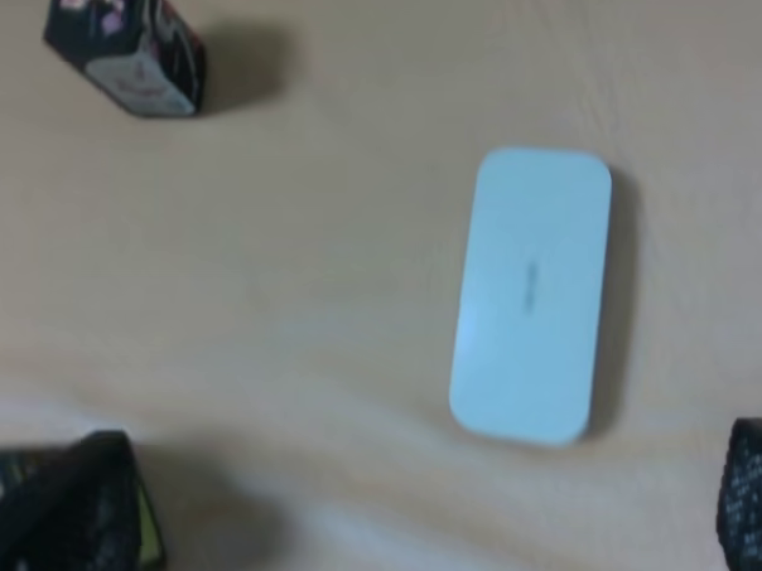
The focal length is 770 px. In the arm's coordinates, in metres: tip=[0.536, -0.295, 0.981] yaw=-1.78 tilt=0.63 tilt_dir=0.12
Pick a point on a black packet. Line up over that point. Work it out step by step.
Black packet: pixel (123, 46)
Going straight down, the gripper lands at: (514, 447)
Offset right in the image ≈ -0.165 m
Offset up in the image ≈ 0.178 m
Image right, in the arm's axes = (cos(yaw), sin(yaw)) = (cos(-1.78), sin(-1.78)) = (-0.208, -0.978)
Image up, in the arm's axes = (-sin(yaw), cos(yaw)) = (0.978, -0.208)
Move = offset right × image right + offset up × image up = -0.165 × (-0.208, -0.978) + 0.178 × (0.978, -0.208) = (0.208, 0.124) m
Goal = tip + move = (0.536, -0.295) + (0.208, 0.124) = (0.744, -0.171) m
Distance to move = √(0.208² + 0.124²) = 0.242 m
Lined up already (within 0.02 m)? 0.242 ≥ 0.02, so no
